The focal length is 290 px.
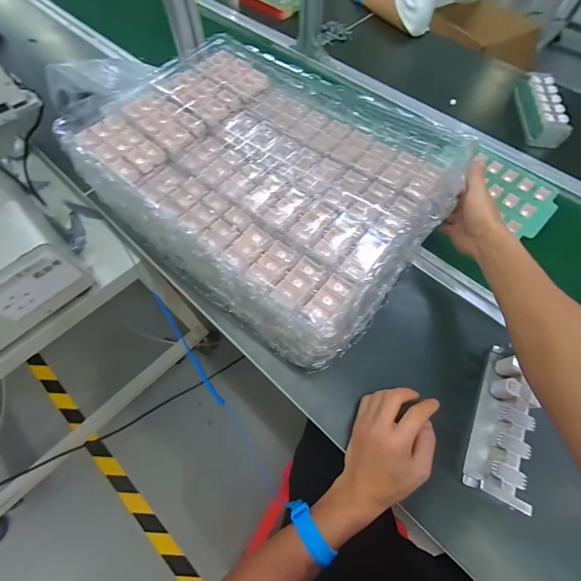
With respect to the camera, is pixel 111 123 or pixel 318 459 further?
pixel 318 459

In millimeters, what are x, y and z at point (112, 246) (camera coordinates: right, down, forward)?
(-392, -97, 640)

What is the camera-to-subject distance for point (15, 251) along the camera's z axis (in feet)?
1.42

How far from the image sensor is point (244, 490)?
0.97 meters

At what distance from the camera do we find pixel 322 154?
0.45 metres

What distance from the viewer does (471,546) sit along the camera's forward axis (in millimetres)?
376

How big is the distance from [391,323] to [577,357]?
260mm

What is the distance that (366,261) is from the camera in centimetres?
35.6

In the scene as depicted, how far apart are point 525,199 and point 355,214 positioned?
375mm

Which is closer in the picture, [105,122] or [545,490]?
[545,490]

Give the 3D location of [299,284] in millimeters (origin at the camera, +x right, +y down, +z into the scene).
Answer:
(10, -7, 348)

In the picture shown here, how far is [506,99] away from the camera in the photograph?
705 mm

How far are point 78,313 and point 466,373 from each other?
0.70m

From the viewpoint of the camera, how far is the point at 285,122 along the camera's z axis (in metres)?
0.48

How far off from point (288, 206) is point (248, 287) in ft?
0.46

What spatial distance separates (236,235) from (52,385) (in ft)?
4.15

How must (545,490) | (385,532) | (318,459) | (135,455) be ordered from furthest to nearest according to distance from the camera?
(135,455)
(318,459)
(385,532)
(545,490)

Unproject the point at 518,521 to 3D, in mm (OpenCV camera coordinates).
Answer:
(282, 286, 359)

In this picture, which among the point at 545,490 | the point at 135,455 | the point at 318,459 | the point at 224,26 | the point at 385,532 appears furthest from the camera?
the point at 135,455

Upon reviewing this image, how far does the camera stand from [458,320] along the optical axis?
460 millimetres

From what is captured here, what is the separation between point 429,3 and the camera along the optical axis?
76.3cm

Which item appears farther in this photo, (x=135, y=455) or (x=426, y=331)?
(x=135, y=455)

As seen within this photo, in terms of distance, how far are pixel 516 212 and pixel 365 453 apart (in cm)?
49.2
